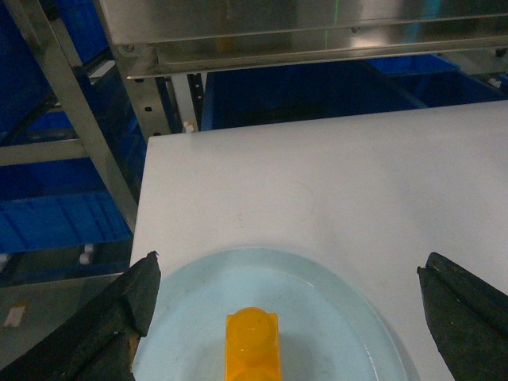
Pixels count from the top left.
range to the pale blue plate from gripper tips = 15.0 cm
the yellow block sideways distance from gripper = left by 1.3 cm
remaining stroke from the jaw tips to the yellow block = 2.8 cm
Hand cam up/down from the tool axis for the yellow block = down
